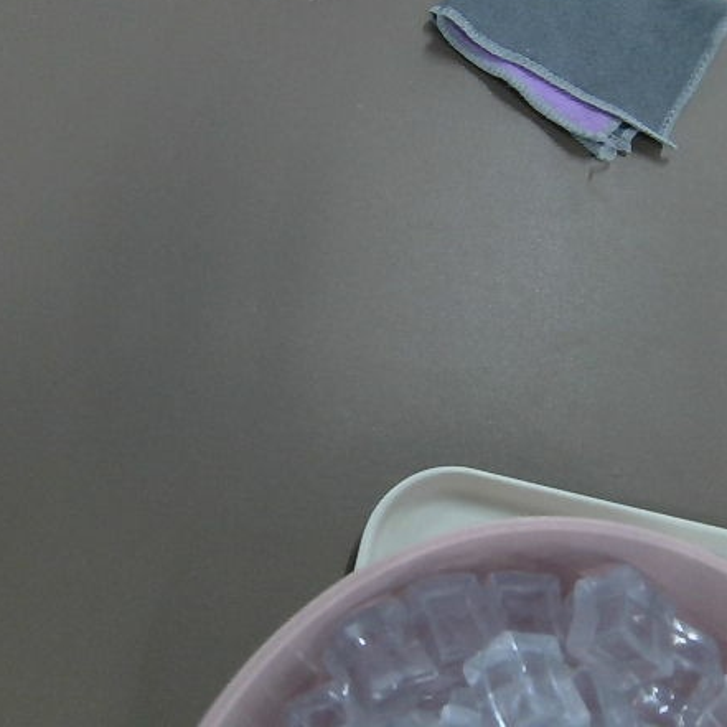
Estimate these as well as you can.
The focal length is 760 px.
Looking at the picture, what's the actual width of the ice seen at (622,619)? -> 3 cm or so.
